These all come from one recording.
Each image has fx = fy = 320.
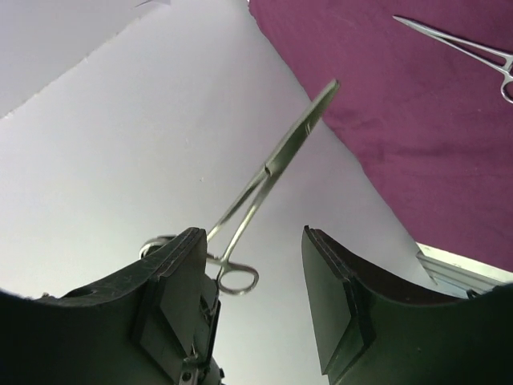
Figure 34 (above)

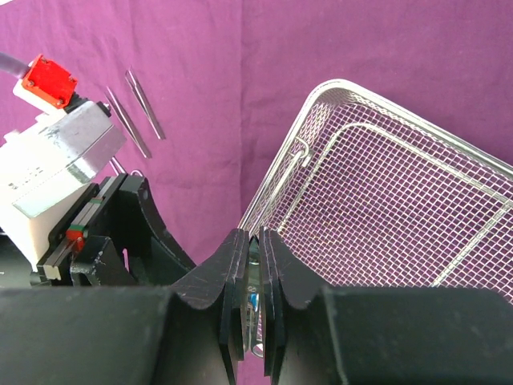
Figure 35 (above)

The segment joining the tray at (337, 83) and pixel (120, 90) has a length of 13 inches.
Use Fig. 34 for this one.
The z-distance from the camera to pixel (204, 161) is 25 inches.
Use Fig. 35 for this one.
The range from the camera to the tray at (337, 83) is 10 inches.
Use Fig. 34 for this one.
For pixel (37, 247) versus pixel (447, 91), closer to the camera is pixel (447, 91).
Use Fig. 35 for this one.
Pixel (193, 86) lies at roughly 15 inches from the camera.
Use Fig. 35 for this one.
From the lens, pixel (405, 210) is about 11 inches away.
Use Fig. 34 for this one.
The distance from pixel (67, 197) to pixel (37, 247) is 4 inches.
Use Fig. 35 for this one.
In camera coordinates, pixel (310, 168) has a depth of 13 inches.
